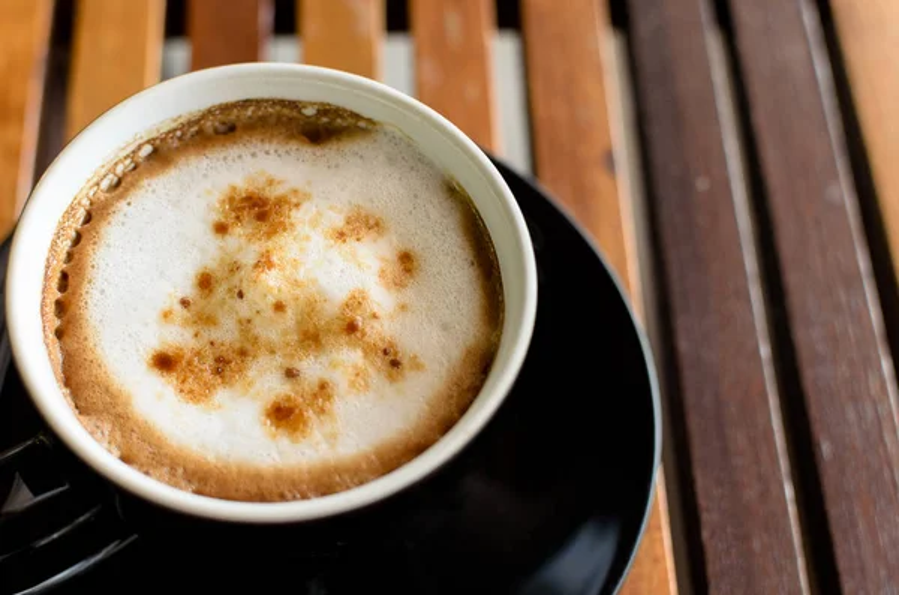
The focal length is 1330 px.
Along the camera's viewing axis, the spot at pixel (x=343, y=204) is 24.4 cm out.
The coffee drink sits 23.0 cm from the camera.
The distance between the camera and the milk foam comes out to 23.6 cm.
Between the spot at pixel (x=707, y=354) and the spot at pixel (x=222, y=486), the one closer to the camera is the spot at pixel (x=222, y=486).
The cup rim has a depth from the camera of 21.1 cm.
